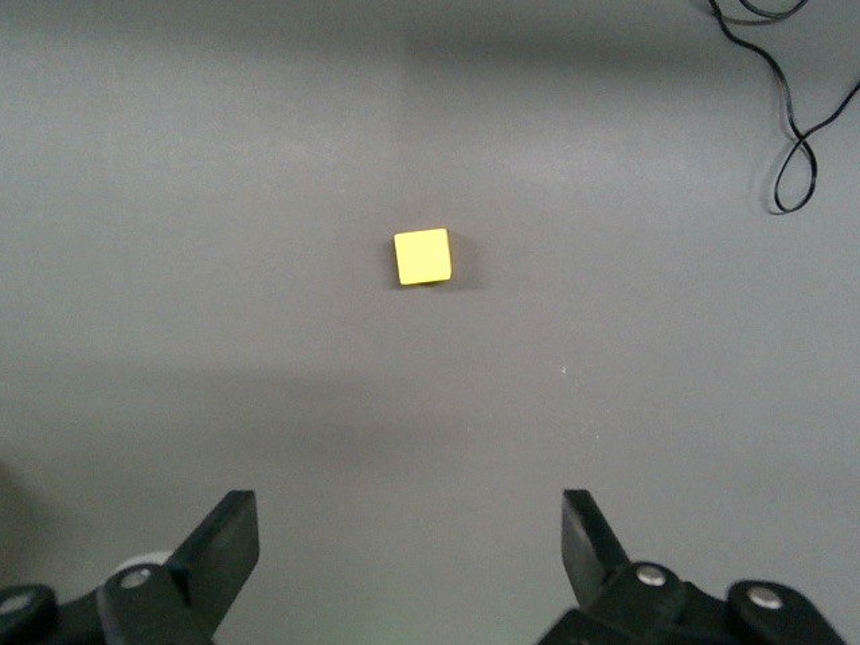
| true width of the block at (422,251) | 5.1 centimeters. |
